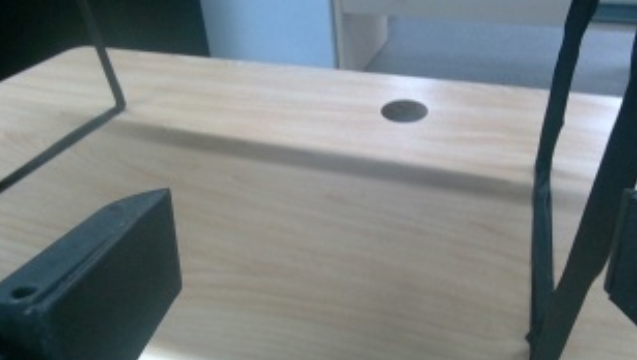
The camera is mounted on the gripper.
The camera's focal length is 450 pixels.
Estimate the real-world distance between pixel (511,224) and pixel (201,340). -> 23.7 cm
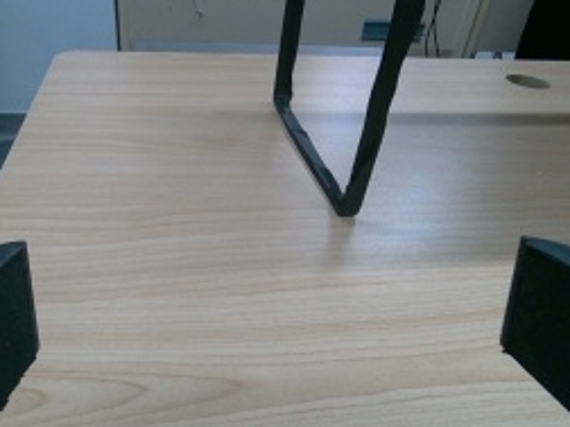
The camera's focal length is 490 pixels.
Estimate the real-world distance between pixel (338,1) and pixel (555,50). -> 71.4 cm
